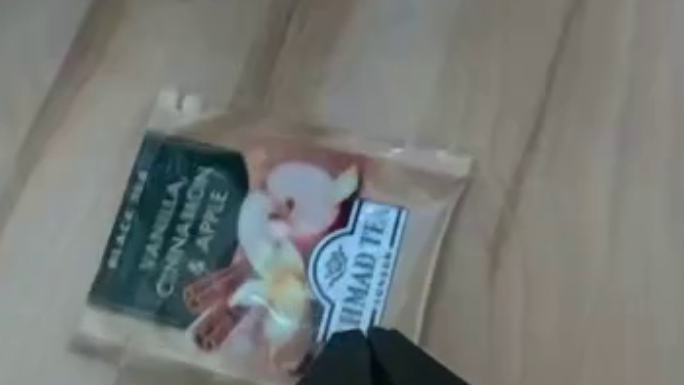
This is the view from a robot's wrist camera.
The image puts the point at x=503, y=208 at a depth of 6 inches.
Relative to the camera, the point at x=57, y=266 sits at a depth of 6 inches.
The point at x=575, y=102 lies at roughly 6 inches from the camera.
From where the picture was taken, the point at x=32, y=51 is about 6 inches away.
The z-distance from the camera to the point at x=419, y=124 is 6 inches.
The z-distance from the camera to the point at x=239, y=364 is 5 inches.
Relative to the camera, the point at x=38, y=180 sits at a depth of 6 inches.
